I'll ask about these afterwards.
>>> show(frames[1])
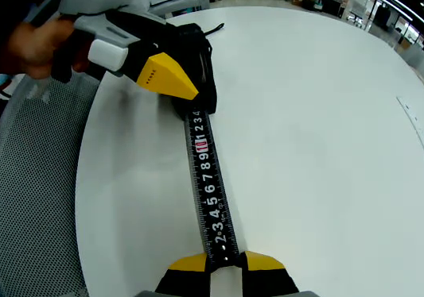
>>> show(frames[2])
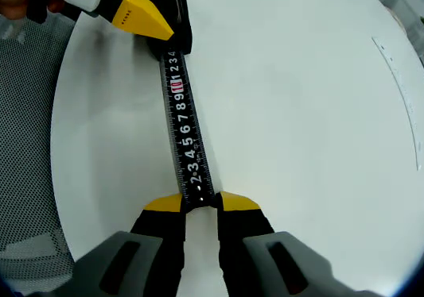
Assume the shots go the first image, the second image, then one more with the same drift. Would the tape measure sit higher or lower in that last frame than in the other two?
Higher
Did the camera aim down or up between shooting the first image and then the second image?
Down
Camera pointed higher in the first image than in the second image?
Yes
